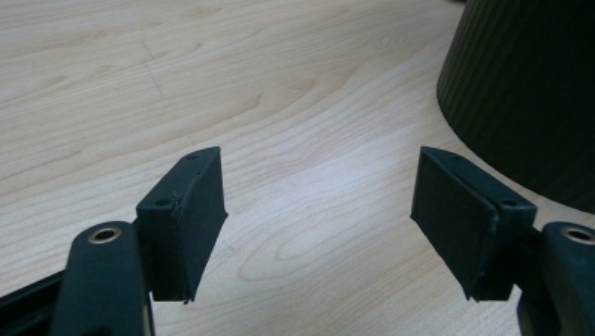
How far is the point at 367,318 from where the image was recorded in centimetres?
15.6

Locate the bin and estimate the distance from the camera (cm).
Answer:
(532, 91), 18.0 cm

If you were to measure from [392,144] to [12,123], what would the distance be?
0.888 ft

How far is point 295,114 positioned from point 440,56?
0.170 m

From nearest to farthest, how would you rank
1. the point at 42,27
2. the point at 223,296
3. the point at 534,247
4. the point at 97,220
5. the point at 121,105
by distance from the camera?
the point at 534,247, the point at 223,296, the point at 97,220, the point at 121,105, the point at 42,27

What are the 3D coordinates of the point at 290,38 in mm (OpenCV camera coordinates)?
(-7, -129, 321)

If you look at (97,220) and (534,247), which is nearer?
(534,247)

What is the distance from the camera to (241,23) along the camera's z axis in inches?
13.28

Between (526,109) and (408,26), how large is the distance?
20.5 centimetres

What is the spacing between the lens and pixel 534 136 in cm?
19.0

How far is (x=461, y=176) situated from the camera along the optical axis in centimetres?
8.5

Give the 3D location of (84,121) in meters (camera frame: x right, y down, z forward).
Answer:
(-0.154, -0.033, 0.231)

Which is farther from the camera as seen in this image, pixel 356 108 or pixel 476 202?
pixel 356 108

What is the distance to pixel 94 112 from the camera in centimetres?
23.8

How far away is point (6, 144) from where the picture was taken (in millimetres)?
214

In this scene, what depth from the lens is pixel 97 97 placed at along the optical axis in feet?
0.815

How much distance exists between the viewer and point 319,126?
24.1 cm

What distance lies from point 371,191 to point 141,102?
184 mm
